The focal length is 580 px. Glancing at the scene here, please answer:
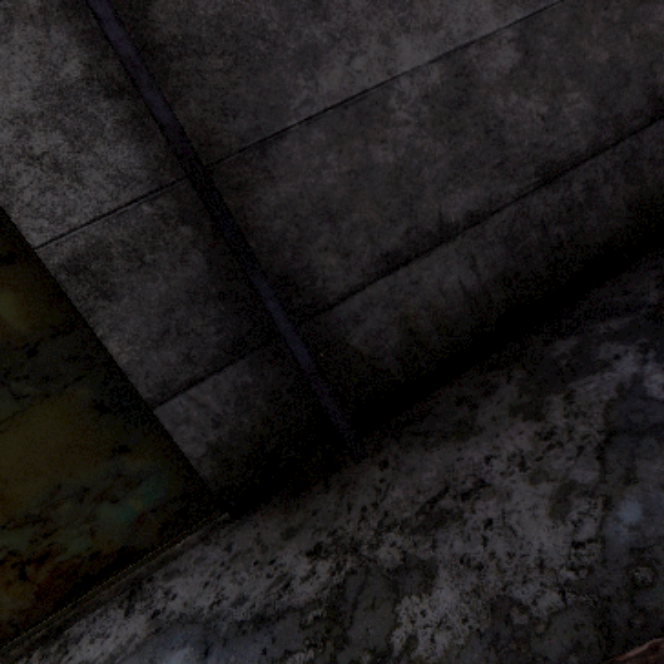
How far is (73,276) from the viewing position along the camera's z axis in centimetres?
404

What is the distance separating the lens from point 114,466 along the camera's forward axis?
4.83 meters

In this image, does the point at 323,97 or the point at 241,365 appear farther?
the point at 241,365

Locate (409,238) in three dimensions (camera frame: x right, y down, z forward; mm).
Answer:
(625, -752, 4503)

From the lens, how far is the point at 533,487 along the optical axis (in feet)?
12.4

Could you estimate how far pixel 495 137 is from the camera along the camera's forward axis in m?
4.36

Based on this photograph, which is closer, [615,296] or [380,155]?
[380,155]

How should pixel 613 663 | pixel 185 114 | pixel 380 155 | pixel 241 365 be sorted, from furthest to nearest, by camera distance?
pixel 241 365 > pixel 380 155 > pixel 185 114 > pixel 613 663

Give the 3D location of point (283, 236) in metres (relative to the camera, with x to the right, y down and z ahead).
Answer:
(-0.32, -0.71, 4.26)

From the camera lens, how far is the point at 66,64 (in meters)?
3.57

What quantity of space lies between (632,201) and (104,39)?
172 inches

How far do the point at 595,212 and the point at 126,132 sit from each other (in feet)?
12.4

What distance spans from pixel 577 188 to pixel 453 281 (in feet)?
4.57

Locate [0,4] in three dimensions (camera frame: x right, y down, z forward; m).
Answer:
(-1.84, -1.86, 3.39)

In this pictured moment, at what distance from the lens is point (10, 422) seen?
4526 mm

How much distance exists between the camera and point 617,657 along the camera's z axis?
2603 millimetres

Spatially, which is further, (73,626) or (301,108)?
(73,626)

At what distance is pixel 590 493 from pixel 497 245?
2.08 meters

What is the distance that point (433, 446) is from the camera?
457cm

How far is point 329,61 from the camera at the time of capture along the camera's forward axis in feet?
12.7

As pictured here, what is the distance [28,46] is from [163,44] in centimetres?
72

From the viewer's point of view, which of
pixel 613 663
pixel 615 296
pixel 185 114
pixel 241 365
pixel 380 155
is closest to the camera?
pixel 613 663

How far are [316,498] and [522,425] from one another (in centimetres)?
166
